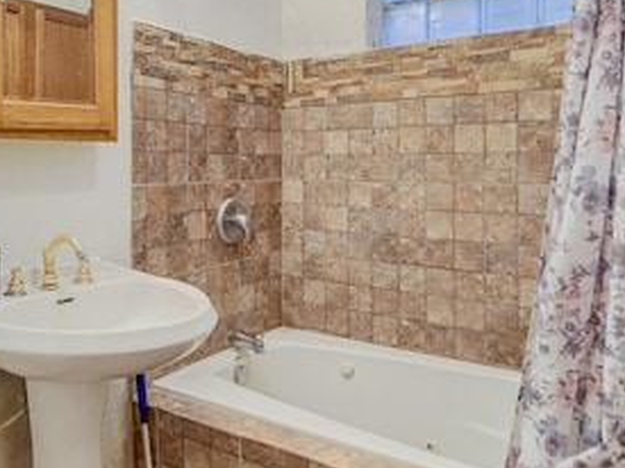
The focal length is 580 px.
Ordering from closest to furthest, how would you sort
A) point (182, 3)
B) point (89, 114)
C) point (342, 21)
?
1. point (89, 114)
2. point (182, 3)
3. point (342, 21)

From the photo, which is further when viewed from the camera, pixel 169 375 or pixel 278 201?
pixel 278 201

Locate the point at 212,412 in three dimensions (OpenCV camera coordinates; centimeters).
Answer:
(-30, 49, 166)

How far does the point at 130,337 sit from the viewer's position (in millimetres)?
1091

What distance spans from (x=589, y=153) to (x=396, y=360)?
3.76 feet

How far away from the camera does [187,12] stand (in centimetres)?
189

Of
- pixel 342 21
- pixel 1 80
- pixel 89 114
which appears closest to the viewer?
pixel 1 80

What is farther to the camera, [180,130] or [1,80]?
[180,130]

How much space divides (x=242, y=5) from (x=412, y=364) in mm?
1478

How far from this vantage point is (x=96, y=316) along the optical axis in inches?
56.8

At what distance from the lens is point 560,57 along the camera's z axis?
1938 mm

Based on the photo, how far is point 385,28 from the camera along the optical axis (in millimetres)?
2397

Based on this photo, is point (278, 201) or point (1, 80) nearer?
point (1, 80)

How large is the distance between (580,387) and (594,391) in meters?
0.03

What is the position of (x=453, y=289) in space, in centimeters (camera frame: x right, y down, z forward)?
(47, 18, 218)

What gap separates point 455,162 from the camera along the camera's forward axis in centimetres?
212

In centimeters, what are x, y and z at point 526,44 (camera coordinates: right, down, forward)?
(69, -64, 198)

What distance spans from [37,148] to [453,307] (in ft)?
4.95

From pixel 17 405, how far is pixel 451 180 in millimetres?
1553

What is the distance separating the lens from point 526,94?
6.54ft

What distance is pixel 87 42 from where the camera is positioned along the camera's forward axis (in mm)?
1456

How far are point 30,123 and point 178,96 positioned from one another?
25.4 inches

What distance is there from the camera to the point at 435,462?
4.80 ft
